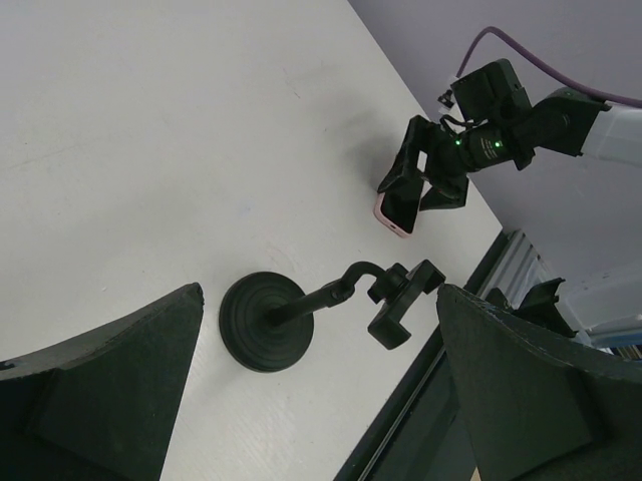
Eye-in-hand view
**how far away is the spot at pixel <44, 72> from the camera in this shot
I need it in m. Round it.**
0.40

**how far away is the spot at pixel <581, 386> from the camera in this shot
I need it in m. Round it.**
0.07

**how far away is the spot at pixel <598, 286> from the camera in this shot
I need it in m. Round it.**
0.50

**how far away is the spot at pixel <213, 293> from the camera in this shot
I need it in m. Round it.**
0.42

